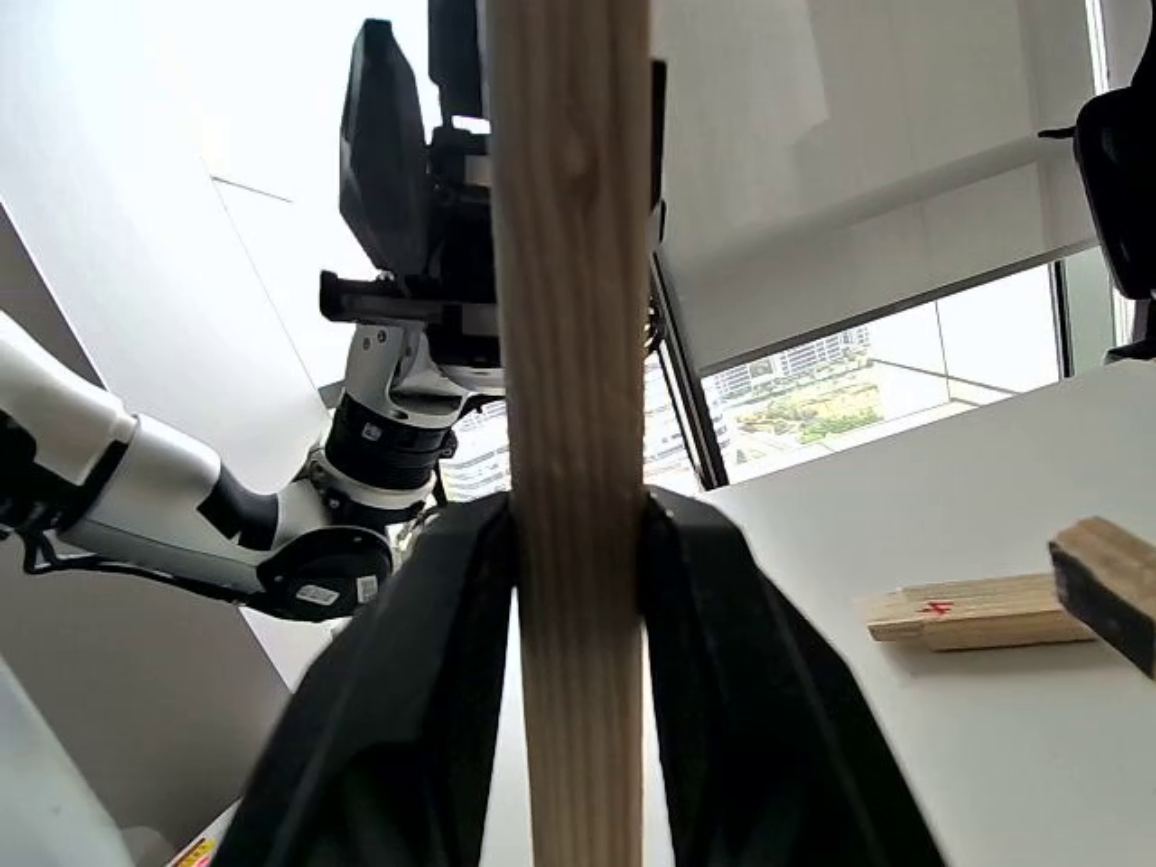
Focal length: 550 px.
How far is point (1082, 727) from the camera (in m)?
0.233
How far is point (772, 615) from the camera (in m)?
0.063
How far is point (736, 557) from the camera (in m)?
0.071
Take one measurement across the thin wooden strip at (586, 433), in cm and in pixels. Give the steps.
True size: about 2.1 cm
Edge pixels: (510, 433), (642, 433)
Size in pixels = 642 - 510 = 132 px
